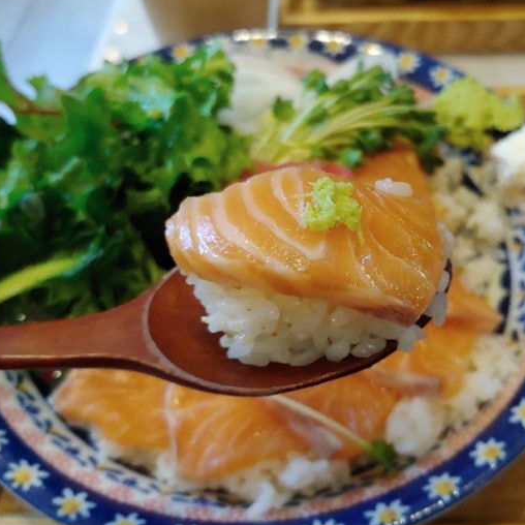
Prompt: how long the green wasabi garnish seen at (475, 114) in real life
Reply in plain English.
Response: Approximately 3.1 cm.

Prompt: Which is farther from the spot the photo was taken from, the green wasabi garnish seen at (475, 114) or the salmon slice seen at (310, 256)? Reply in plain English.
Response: The green wasabi garnish is further.

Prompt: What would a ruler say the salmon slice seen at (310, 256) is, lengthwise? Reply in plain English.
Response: Maybe 6.6 cm.

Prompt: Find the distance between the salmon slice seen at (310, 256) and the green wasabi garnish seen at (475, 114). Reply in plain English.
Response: That's roughly 12.4 cm.

